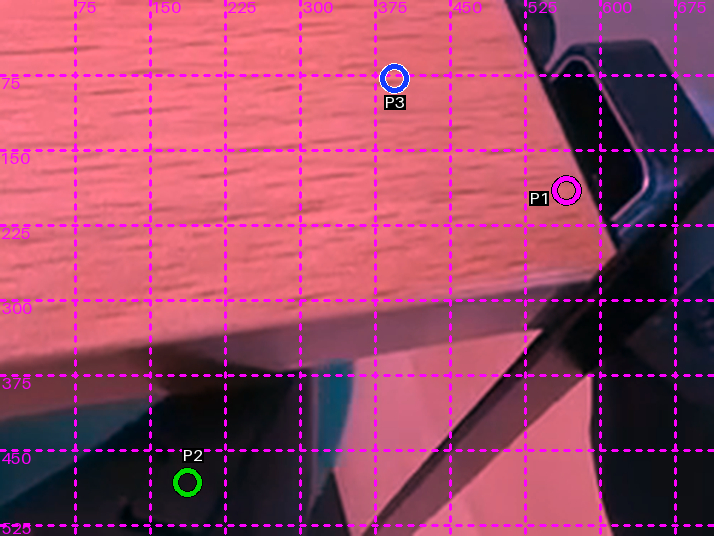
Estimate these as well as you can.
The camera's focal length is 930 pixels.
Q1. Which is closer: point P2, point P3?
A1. point P2

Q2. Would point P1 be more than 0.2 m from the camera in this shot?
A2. No

